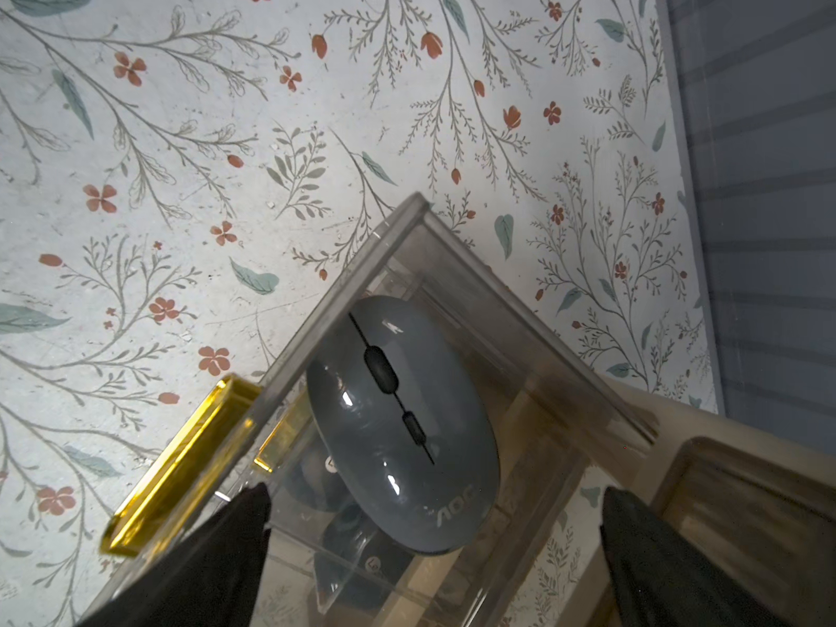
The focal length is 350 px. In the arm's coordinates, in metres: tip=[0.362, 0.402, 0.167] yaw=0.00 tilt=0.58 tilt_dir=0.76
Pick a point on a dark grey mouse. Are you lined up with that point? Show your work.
Dark grey mouse: pixel (397, 404)
Spot straight below the gripper: (383, 428)
Error right in the picture ~ 0.006 m
Error up in the picture ~ 0.009 m
Picture right, in the arm's axes = (cos(yaw), sin(yaw)) = (cos(0.00), sin(0.00)) = (1.000, 0.000)
Picture up, in the arm's axes = (-sin(yaw), cos(yaw)) = (0.000, 1.000)
Move = error right * picture right + error up * picture up = 0.006 * (1.000, 0.000) + 0.009 * (0.000, 1.000) = (0.006, 0.009) m
Goal = tip + move = (0.362, 0.402) + (0.006, 0.009) = (0.368, 0.411) m
Distance to move = sqrt(0.006**2 + 0.009**2) = 0.011 m
Lined up (within 0.02 m)? 0.011 < 0.02, so yes
